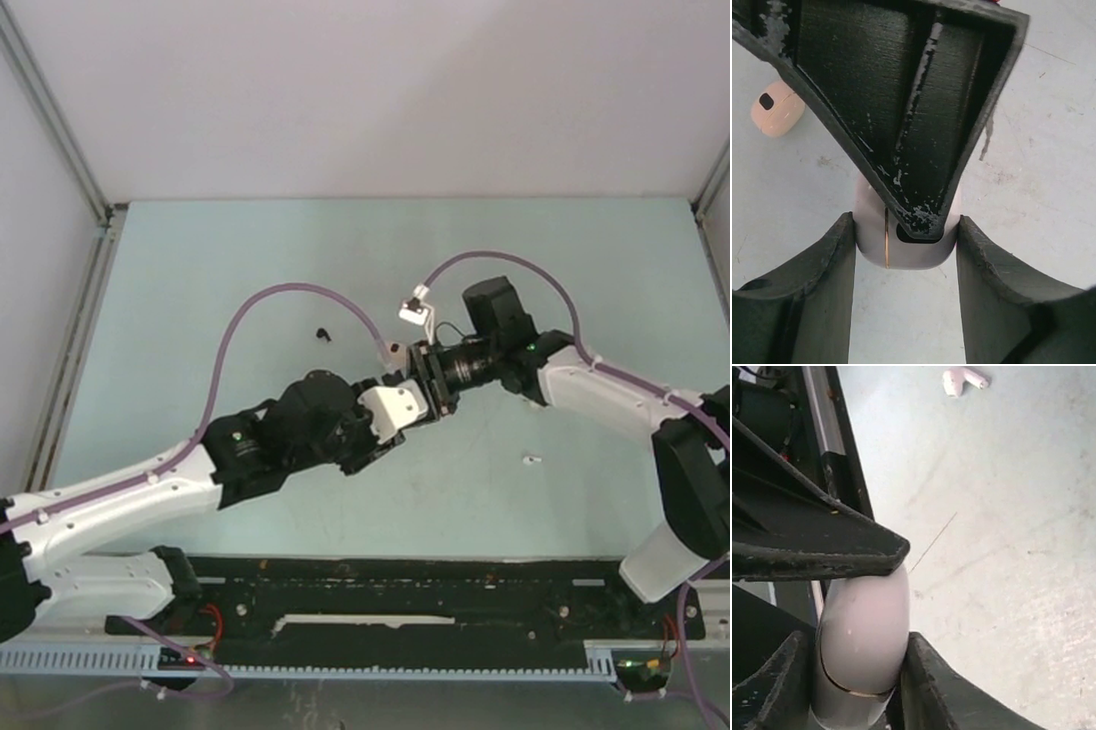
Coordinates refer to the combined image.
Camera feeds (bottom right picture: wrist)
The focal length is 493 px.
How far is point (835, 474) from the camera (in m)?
0.416
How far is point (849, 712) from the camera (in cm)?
12.8
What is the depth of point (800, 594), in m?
0.444
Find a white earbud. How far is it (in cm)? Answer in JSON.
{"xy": [953, 381], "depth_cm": 31.3}
